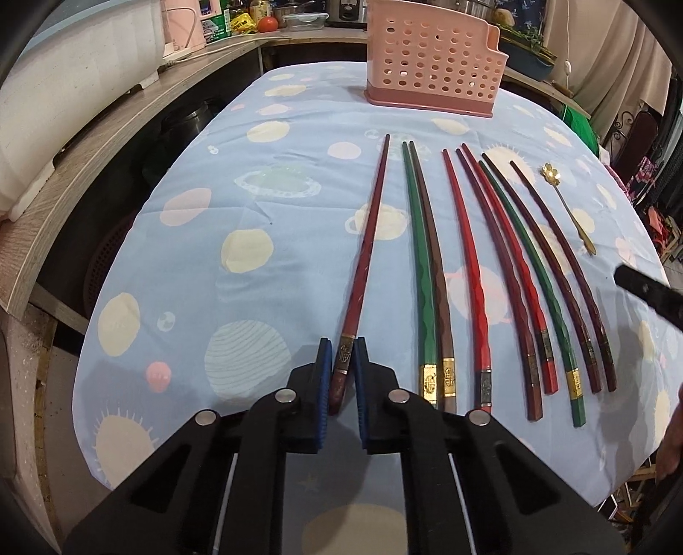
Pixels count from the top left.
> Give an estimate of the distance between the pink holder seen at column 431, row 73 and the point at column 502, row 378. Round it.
Somewhere around 33 cm.
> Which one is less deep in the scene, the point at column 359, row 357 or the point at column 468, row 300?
The nearer one is the point at column 359, row 357.
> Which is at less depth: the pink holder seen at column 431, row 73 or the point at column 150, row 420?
The point at column 150, row 420 is nearer the lens.
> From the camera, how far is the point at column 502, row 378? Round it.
Looks like 12 cm.
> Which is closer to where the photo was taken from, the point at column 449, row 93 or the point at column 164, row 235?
The point at column 164, row 235, by the look of it.
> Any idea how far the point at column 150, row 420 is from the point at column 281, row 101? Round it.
That's roughly 36 cm.
